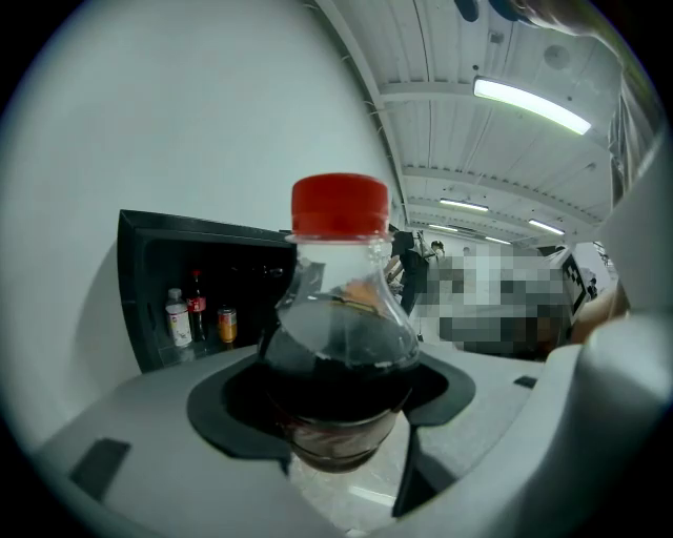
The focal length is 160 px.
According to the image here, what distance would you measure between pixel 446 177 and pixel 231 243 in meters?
3.751

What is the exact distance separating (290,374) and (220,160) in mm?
756

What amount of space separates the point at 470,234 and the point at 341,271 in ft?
21.803

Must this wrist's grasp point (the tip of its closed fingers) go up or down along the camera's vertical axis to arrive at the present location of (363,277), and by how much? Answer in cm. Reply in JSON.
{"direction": "up", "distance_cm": 4.8}

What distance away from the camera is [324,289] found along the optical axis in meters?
0.082

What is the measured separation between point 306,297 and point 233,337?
575mm

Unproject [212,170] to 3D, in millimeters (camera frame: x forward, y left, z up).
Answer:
(457, 470, 371)

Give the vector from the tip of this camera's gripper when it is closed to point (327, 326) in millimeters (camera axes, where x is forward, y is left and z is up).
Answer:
(-35, 12, 25)

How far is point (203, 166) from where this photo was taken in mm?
418

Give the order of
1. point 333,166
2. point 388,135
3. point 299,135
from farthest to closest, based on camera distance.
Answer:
point 388,135 > point 333,166 > point 299,135

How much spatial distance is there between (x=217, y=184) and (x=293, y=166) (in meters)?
0.485

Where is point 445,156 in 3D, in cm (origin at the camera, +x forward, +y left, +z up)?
(212.2, -190.8, 197.4)

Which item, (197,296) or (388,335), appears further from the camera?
(197,296)

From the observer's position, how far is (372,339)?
73 mm

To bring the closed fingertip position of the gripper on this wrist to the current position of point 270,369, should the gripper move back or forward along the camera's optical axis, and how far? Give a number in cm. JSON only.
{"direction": "back", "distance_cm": 3.5}

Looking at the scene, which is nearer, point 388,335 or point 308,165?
point 388,335

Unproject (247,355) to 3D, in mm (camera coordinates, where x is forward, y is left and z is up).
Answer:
(83, 55, -54)

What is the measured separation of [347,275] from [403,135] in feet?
9.910

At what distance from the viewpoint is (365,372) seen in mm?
68

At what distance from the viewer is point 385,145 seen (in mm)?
2194

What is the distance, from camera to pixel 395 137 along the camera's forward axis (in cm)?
207.0

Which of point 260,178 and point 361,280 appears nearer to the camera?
point 361,280

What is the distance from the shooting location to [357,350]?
7.1 centimetres

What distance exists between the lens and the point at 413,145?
84.58 inches

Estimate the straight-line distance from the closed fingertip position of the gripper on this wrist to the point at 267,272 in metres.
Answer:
0.356

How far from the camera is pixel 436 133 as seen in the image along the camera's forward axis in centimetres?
170.1

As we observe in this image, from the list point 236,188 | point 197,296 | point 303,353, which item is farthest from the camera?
point 236,188
